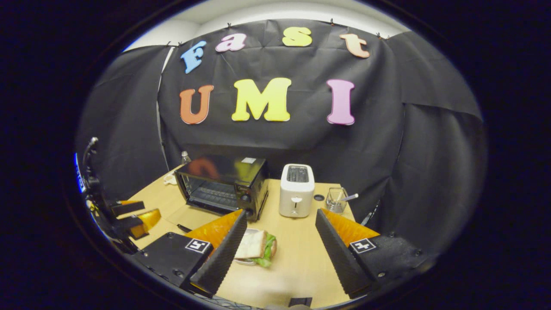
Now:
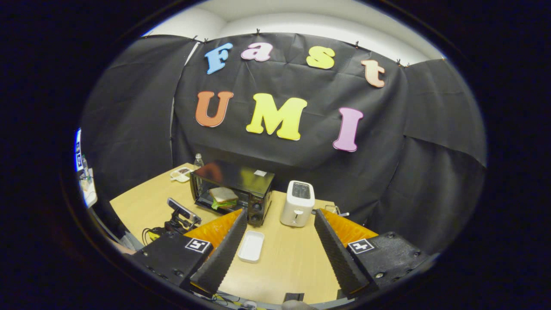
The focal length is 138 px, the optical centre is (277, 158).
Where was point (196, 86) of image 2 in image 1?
[177, 87]
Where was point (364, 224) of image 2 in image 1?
[377, 207]
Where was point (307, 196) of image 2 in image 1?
[306, 180]
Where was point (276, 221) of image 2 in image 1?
[274, 214]
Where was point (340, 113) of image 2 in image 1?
[328, 86]
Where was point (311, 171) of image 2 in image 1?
[308, 151]
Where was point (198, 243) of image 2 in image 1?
on the gripper
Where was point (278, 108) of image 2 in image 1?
[261, 91]
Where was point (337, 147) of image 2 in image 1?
[332, 121]
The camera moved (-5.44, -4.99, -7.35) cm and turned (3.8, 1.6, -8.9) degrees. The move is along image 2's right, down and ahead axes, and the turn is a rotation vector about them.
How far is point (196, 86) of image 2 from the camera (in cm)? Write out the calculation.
Match in image 1: (177, 87)
Lens distortion: too large to triangulate
Estimated depth ≈ 78.6 cm
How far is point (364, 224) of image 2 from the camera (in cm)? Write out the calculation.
Match in image 1: (377, 207)
Lens distortion: too large to triangulate
Estimated depth ≈ 82.3 cm
